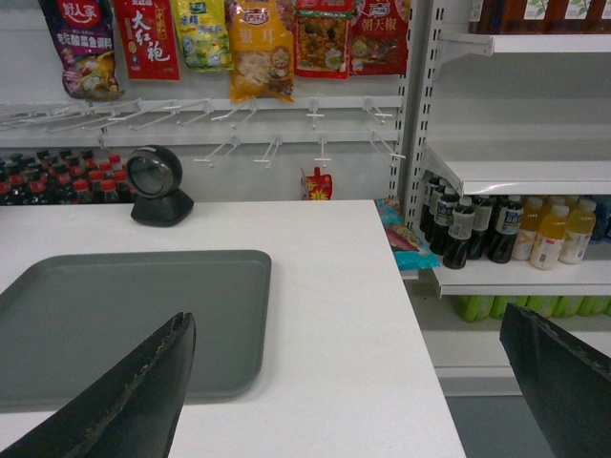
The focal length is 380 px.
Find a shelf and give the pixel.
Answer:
(520, 172)

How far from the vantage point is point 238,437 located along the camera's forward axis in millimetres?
338

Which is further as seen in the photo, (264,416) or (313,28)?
(313,28)

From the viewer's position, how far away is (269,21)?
3.016 feet

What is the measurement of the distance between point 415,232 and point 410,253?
29.3 centimetres

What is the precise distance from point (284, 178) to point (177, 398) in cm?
111.9

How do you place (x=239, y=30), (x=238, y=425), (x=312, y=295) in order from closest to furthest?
1. (x=238, y=425)
2. (x=312, y=295)
3. (x=239, y=30)

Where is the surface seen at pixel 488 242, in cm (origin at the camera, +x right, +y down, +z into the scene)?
(49.8, 1.7, 108.7)

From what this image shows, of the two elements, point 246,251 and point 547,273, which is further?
point 547,273

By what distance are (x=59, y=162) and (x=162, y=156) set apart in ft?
1.989

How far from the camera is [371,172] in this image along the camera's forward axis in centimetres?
118.3

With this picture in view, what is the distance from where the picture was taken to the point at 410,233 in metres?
1.047

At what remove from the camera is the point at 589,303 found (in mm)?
1189

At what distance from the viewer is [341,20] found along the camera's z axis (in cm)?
94.3

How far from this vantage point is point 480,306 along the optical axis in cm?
118.4

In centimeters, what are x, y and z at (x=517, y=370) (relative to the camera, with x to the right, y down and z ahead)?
(5.1, 3.3, 9.5)

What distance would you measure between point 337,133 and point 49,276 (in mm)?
806

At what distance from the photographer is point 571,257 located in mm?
1048
